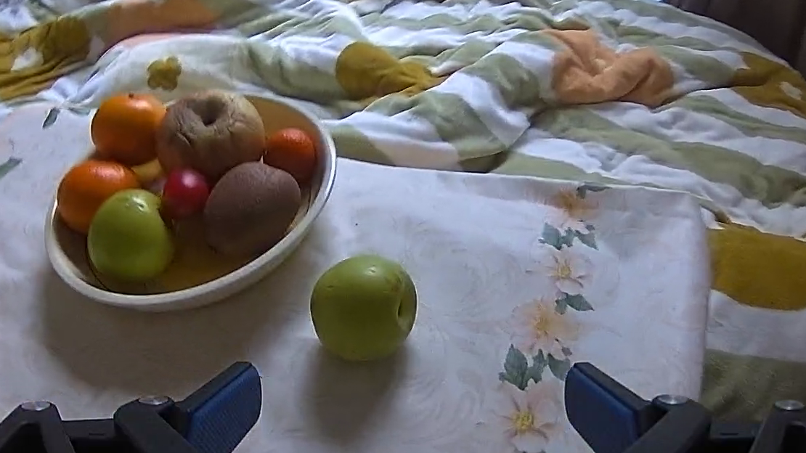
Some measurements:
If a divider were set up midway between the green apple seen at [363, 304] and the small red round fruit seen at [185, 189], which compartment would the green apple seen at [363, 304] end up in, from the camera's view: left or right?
right

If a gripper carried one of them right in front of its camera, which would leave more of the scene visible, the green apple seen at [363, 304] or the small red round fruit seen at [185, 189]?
the small red round fruit

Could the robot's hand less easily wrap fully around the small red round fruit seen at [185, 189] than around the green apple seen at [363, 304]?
no

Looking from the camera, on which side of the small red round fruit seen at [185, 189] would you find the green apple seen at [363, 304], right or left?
right

